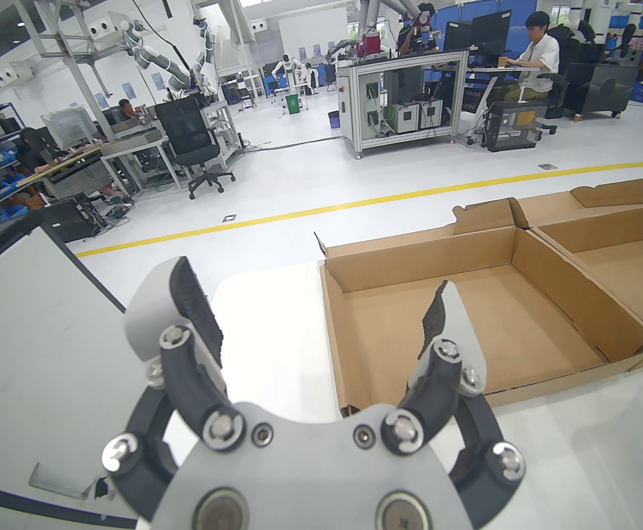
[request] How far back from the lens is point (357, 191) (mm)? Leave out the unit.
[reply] 2220
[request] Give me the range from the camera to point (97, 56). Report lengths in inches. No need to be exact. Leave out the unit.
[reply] 111
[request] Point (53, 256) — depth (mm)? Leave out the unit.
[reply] 402
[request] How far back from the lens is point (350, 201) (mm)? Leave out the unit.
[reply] 2103
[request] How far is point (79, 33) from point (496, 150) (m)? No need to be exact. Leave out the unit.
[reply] 5.28
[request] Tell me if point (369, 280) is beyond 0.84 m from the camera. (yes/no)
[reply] No.
